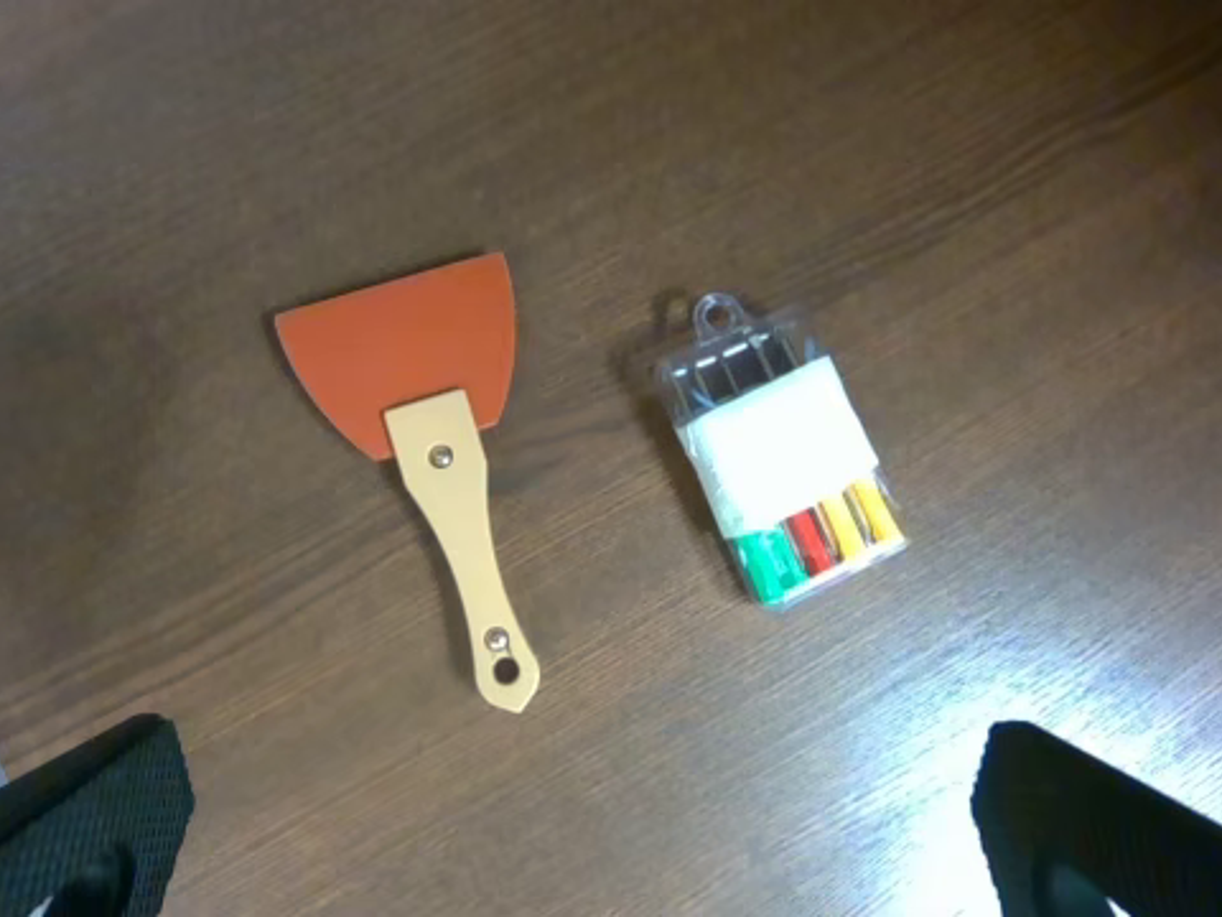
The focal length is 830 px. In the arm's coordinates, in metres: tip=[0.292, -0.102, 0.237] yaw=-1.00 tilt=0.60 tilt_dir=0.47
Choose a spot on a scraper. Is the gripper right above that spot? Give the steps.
Scraper: at (434, 436)
Where the gripper would land: (537, 642)
Offset right in the image ≈ -0.042 m
Offset up in the image ≈ 0.082 m
Image right, in the arm's axes = (cos(yaw), sin(yaw)) = (cos(-1.00), sin(-1.00)) = (0.540, -0.841)
Image up, in the arm's axes = (-sin(yaw), cos(yaw)) = (0.841, 0.540)
Move = offset right × image right + offset up × image up = -0.042 × (0.540, -0.841) + 0.082 × (0.841, 0.540) = (0.046, 0.080) m
Target = tip + move = (0.292, -0.102) + (0.046, 0.080) = (0.338, -0.022) m
Length of the move = √(0.046² + 0.080²) = 0.092 m
Lined up (within 0.02 m)? 0.092 ≥ 0.02, so no
